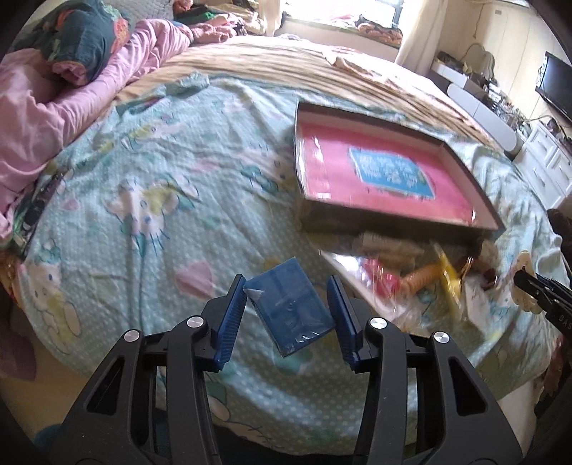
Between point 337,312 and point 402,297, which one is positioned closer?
point 337,312

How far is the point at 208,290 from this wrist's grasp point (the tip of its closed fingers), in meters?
0.062

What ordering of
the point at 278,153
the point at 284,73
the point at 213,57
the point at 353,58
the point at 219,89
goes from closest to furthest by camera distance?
the point at 278,153
the point at 219,89
the point at 284,73
the point at 213,57
the point at 353,58

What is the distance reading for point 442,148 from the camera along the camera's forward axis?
0.334 metres

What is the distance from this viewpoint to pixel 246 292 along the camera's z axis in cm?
10.3

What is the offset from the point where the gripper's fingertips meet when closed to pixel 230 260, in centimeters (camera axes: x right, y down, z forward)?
(-4.3, -1.0, 3.8)

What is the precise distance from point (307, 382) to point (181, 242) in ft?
0.485

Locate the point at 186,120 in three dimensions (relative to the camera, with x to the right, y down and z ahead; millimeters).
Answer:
(-163, -178, 307)

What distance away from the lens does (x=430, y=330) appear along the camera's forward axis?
14.4cm

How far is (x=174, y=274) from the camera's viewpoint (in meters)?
0.156

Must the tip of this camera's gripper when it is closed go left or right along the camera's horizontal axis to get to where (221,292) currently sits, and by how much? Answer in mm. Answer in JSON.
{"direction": "left", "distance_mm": 47}

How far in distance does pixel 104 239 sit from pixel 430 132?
64.0 centimetres

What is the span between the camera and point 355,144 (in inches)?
12.02

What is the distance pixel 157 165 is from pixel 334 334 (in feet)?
0.852

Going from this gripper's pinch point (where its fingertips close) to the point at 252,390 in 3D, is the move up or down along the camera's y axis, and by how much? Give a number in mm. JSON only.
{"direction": "down", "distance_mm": 74}

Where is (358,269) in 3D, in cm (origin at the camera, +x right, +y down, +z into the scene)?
(4.9, 2.8, 14.1)

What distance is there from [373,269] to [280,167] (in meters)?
0.158

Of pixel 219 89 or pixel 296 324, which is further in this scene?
pixel 219 89

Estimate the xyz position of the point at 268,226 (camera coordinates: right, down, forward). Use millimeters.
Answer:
(-15, -1, 191)

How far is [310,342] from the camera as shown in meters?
0.089

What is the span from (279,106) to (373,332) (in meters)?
0.396

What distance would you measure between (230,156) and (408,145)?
0.314m

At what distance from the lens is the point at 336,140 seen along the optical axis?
30.4 centimetres

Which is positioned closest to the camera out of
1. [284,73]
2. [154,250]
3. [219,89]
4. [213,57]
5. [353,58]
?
[154,250]

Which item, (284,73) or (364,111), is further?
(284,73)

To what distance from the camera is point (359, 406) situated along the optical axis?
0.368ft

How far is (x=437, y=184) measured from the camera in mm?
277
